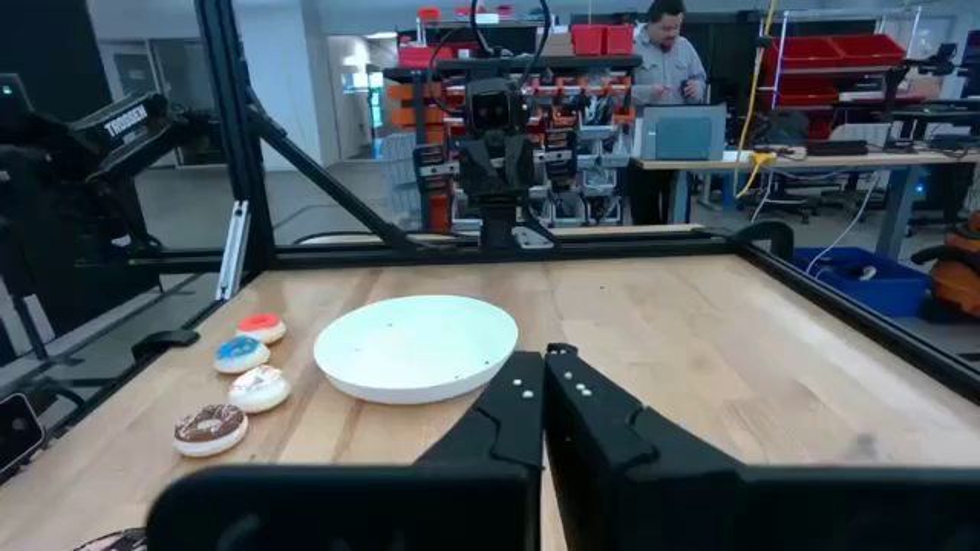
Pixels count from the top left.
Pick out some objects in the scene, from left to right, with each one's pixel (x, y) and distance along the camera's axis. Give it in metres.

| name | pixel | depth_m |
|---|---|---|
| white frosted donut | [216, 429] | 0.356 |
| white frosted donut | [241, 354] | 0.467 |
| blue frosted donut | [242, 346] | 0.476 |
| red frosted donut | [258, 322] | 0.530 |
| white frosted donut | [259, 389] | 0.405 |
| white frosted donut | [265, 328] | 0.521 |
| white plate | [423, 348] | 0.481 |
| red plastic bin | [587, 39] | 2.339 |
| red plastic bin | [619, 40] | 2.341 |
| red plastic bin | [792, 94] | 3.239 |
| red plastic bin | [800, 52] | 3.199 |
| red plastic bin | [873, 49] | 3.109 |
| blue plastic bin | [898, 290] | 2.208 |

